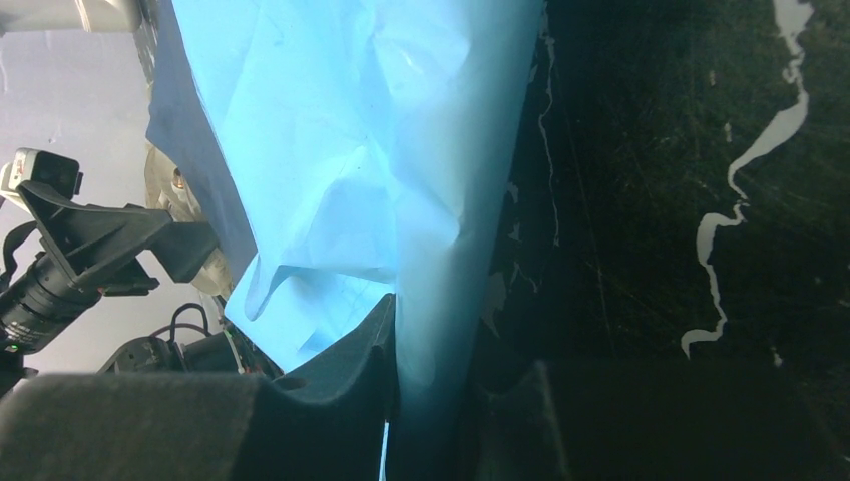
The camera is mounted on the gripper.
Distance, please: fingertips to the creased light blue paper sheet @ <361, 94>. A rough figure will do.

3 in.

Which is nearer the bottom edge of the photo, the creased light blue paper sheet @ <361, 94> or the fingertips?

The fingertips.

